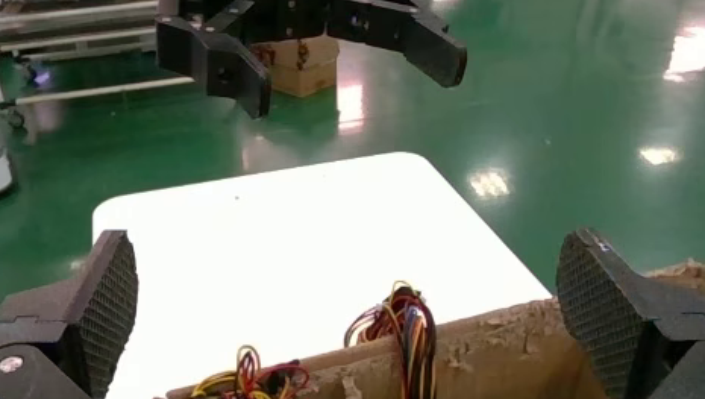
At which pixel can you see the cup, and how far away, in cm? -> Not in this picture.
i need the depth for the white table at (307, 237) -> Around 98 cm.
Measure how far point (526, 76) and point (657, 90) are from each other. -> Around 60 cm.
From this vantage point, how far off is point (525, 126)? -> Around 298 cm.
